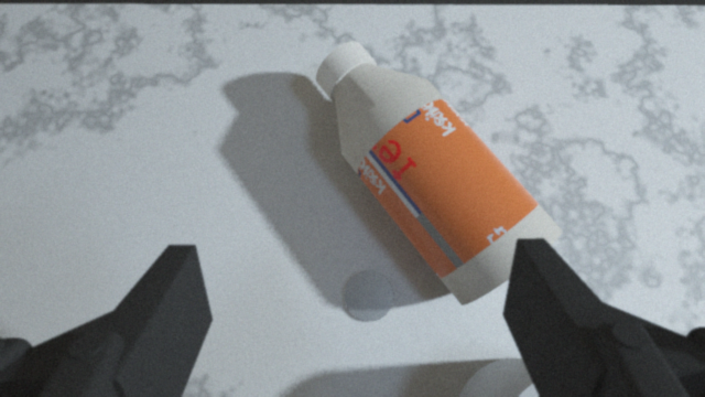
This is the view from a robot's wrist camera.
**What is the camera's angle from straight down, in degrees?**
16°

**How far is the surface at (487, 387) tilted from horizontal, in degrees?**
89°

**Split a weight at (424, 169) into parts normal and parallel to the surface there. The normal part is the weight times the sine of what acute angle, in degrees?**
68°

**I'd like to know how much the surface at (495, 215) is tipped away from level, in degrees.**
2°

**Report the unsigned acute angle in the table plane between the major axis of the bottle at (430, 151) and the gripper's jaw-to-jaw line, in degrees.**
54°

